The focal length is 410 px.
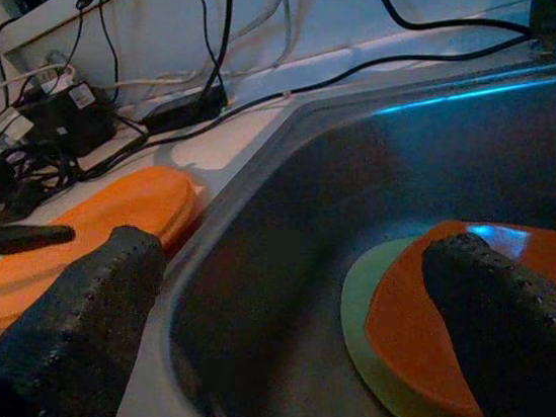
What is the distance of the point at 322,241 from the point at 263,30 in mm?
291

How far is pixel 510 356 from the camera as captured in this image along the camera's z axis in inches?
2.85

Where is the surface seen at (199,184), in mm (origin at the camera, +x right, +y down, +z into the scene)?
(-85, -25, 435)

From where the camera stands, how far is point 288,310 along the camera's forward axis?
40.9cm

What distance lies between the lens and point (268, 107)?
54.9 centimetres

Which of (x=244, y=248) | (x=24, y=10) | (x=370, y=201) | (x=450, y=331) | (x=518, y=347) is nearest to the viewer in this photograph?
(x=518, y=347)

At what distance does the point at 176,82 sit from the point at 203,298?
44.4 cm

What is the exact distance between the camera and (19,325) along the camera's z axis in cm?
6.2

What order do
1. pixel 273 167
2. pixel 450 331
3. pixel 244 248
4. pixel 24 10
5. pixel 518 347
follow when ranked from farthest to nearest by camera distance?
1. pixel 24 10
2. pixel 273 167
3. pixel 244 248
4. pixel 450 331
5. pixel 518 347

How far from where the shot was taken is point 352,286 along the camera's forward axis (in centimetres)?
44.6

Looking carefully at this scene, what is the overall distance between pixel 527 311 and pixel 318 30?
1.635 feet

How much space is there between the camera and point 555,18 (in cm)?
35.2

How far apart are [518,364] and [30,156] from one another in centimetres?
73.5

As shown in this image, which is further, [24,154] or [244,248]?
[24,154]

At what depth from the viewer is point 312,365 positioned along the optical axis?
0.39 m

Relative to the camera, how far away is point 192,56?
23.76 inches

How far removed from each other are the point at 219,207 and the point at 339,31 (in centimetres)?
28.1

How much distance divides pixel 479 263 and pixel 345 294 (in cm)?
37.2

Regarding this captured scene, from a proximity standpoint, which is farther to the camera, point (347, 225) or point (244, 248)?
point (347, 225)

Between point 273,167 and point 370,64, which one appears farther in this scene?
point 370,64

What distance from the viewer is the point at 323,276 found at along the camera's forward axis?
0.45 metres

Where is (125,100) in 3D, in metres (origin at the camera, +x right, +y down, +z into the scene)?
(-0.281, -0.198, 0.735)

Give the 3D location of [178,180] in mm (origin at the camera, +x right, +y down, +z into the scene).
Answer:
(-101, -28, 408)
